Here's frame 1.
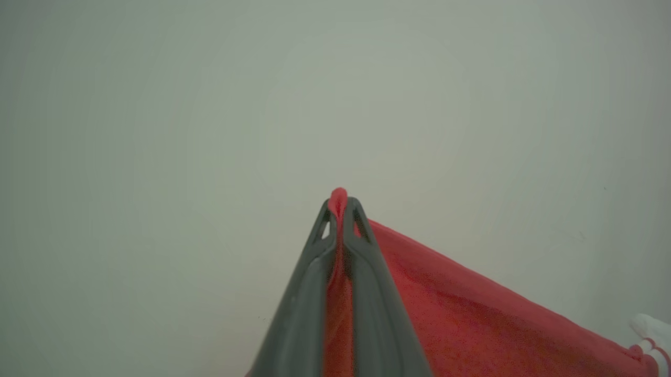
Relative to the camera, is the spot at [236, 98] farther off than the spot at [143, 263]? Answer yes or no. yes
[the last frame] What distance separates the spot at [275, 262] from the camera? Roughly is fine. 12 in from the camera.
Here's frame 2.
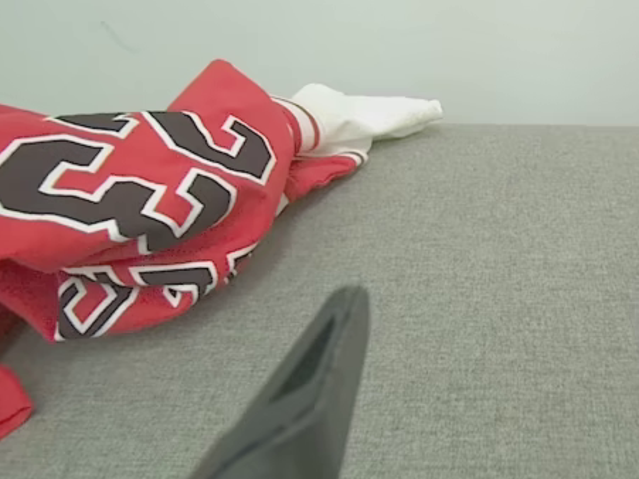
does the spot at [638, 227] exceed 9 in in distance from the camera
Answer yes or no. yes
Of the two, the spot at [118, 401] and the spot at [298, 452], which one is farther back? The spot at [118, 401].
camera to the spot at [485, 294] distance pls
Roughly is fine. The spot at [485, 294] sits about 11 in away.
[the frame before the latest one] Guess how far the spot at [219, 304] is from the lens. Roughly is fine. About 12 in.
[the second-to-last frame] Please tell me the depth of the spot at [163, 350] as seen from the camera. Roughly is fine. 11 in from the camera.
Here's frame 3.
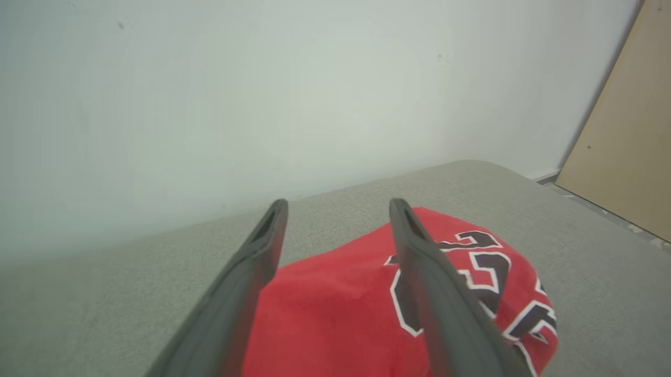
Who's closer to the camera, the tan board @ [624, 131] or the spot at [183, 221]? the spot at [183, 221]
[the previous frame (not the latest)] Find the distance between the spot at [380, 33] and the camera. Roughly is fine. Its depth is about 24 in.
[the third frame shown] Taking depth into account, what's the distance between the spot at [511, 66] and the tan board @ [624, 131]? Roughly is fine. It comes to 26 in.
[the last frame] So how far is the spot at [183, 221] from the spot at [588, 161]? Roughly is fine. It's about 57 in.
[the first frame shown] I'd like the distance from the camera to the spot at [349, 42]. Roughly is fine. That's 16 in.
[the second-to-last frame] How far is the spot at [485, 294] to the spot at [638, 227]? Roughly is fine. I'd say 4 in.
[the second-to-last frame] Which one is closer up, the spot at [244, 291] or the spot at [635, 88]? The spot at [244, 291], I think.
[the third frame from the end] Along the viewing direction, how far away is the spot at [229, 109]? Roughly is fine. Somewhere near 13 in.
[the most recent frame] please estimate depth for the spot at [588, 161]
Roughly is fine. I'd estimate 40 in.
